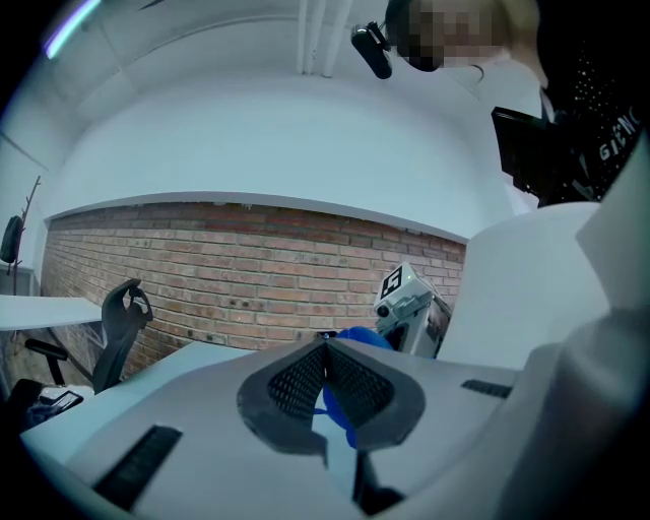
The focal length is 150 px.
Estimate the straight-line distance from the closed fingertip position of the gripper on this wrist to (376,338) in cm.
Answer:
4.7

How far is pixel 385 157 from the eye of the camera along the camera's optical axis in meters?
0.76

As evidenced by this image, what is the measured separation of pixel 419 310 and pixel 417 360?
0.14 metres

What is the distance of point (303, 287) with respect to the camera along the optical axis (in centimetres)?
70.7

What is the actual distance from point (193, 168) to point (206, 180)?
138 mm

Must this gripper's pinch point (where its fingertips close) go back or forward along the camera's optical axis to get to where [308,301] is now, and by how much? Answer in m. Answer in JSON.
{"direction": "forward", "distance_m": 0.592}

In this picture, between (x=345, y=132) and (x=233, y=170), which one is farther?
(x=345, y=132)

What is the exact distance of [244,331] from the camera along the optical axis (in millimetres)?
624

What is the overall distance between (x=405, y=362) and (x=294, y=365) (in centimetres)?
6.0

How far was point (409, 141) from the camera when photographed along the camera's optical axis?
85.0 centimetres

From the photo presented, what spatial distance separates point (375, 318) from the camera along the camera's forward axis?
74.9 centimetres

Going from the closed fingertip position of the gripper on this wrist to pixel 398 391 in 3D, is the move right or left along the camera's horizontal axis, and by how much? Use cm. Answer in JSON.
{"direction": "right", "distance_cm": 2.2}

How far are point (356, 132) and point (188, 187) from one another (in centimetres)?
97.4

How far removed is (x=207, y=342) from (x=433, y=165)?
1.75m

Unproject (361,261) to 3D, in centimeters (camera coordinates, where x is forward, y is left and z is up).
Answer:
(78.1, -19.5, 0.4)

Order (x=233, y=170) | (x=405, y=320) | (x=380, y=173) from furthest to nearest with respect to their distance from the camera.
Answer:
1. (x=380, y=173)
2. (x=233, y=170)
3. (x=405, y=320)

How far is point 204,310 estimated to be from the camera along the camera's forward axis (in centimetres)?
60.2

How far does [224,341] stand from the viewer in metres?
0.60

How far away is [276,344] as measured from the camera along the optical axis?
64.2cm

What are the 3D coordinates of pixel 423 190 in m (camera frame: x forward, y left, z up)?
(0.780, -0.599, 0.434)

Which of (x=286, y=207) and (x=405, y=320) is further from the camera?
(x=286, y=207)

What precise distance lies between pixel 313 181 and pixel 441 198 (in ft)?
2.71

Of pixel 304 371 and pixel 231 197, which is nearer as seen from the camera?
pixel 304 371

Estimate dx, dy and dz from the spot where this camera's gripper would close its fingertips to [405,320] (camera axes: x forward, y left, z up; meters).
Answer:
(0.085, -0.109, -0.029)

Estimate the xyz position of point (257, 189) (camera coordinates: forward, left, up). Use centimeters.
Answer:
(59.5, 28.5, 31.5)

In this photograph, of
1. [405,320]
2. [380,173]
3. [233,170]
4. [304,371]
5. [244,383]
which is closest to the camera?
[244,383]

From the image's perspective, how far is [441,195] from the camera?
813 mm
